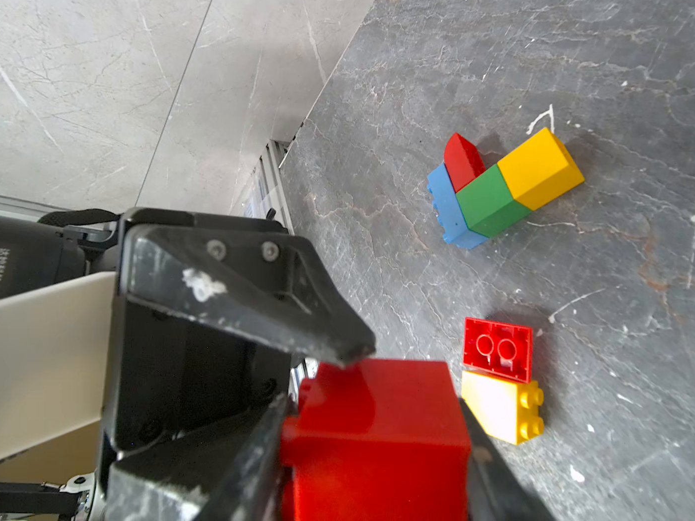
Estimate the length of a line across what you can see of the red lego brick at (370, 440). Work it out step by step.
Real span ≈ 4.4 cm
Edges: (281, 440), (470, 440)
Span in pixels = 470 - 281 = 189 px
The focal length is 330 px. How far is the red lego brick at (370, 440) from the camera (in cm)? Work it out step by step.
Distance from the camera = focal length * real span / span in pixels = 330 * 4.4 / 189 = 7.7 cm
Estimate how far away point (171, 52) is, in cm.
52.3
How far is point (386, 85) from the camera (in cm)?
42.0
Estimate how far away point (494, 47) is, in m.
0.307
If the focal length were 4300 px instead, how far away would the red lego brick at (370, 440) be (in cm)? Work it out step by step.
Distance from the camera = focal length * real span / span in pixels = 4300 * 4.4 / 189 = 100.1 cm
